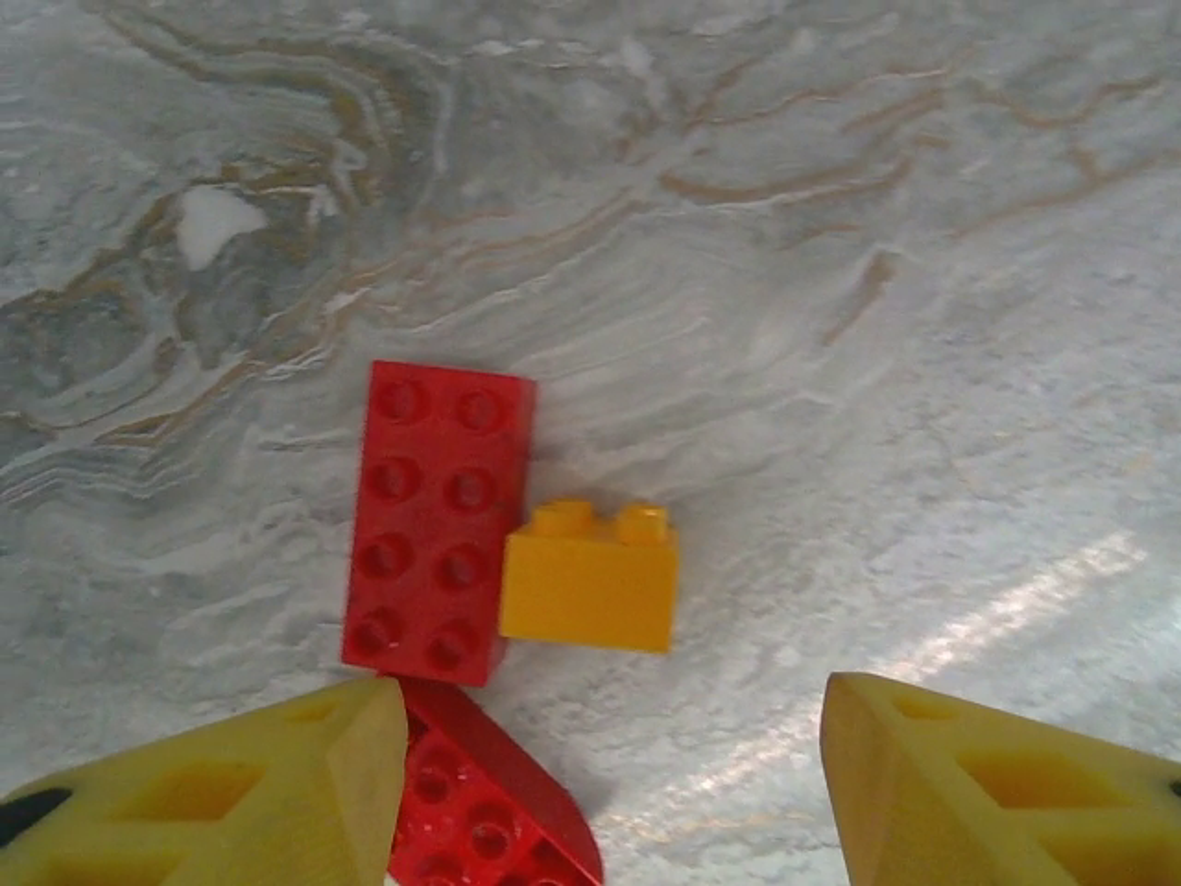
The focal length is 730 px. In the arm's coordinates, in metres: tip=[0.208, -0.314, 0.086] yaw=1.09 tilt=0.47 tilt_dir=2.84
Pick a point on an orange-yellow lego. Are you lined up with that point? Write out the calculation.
Orange-yellow lego: pixel (591, 574)
Where the gripper would land: (629, 639)
Offset right in the image ≈ -0.007 m
Offset up in the image ≈ 0.012 m
Image right, in the arm's axes = (cos(yaw), sin(yaw)) = (cos(1.09), sin(1.09)) = (0.462, 0.887)
Image up, in the arm's axes = (-sin(yaw), cos(yaw)) = (-0.887, 0.462)
Move = offset right × image right + offset up × image up = -0.007 × (0.462, 0.887) + 0.012 × (-0.887, 0.462) = (-0.014, -0.001) m
New position = tip + move = (0.208, -0.314) + (-0.014, -0.001) = (0.194, -0.315) m
Distance to move = √((-0.014)² + (-0.001)²) = 0.014 m
Lined up (within 0.02 m)? 0.014 < 0.02, so yes
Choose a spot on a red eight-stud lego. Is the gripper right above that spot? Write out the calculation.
Red eight-stud lego: pixel (440, 519)
Where the gripper would land: (629, 639)
Offset right in the image ≈ -0.039 m
Offset up in the image ≈ 0.020 m
Image right, in the arm's axes = (cos(yaw), sin(yaw)) = (cos(1.09), sin(1.09)) = (0.462, 0.887)
Image up, in the arm's axes = (-sin(yaw), cos(yaw)) = (-0.887, 0.462)
Move = offset right × image right + offset up × image up = -0.039 × (0.462, 0.887) + 0.020 × (-0.887, 0.462) = (-0.036, -0.025) m
New position = tip + move = (0.208, -0.314) + (-0.036, -0.025) = (0.172, -0.339) m
Distance to move = √((-0.036)² + (-0.025)²) = 0.044 m
Lined up (within 0.02 m)? 0.044 ≥ 0.02, so no
